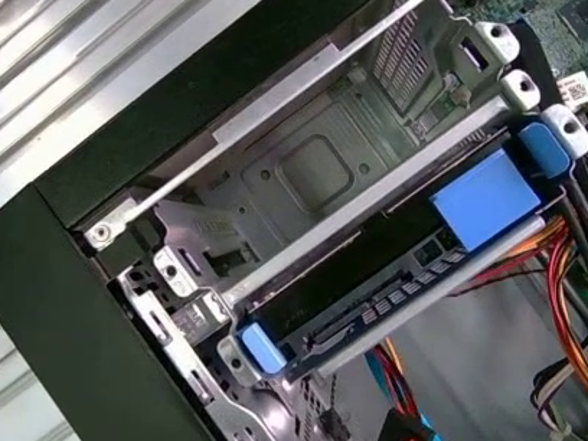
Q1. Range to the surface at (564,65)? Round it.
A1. 12 inches

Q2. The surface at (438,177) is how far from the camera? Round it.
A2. 7 inches

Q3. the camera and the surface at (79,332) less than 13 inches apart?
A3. yes

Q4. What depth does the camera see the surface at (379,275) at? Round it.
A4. 7 inches

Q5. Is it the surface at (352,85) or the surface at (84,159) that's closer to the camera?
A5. the surface at (84,159)

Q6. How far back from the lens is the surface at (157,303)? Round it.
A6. 7 inches

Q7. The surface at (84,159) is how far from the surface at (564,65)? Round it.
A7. 10 inches

